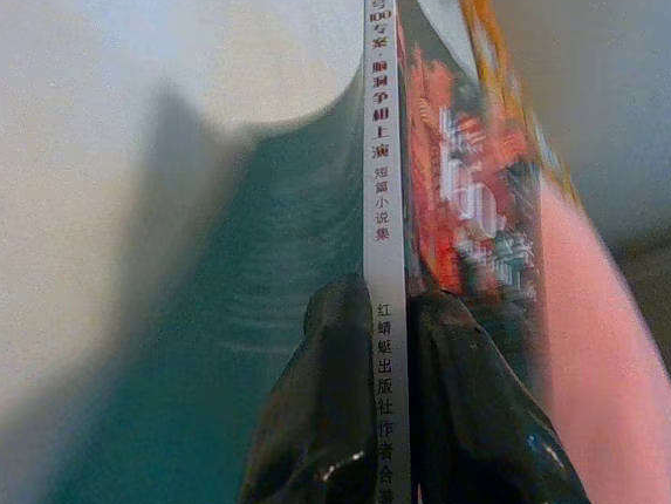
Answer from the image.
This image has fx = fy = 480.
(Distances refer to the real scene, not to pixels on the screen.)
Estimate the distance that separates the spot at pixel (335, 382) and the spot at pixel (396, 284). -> 2.7 cm
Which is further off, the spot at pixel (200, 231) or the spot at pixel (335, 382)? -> the spot at pixel (200, 231)
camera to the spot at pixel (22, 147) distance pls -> 13.4 cm
